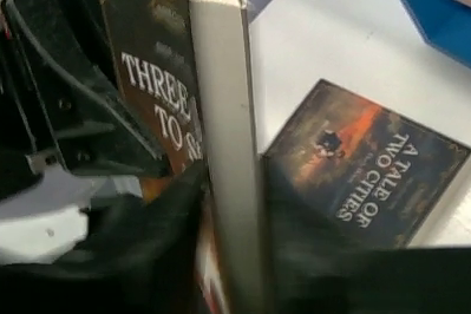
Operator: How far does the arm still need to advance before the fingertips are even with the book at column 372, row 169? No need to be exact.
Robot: About 17 cm
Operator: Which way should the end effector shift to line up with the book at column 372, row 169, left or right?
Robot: Right
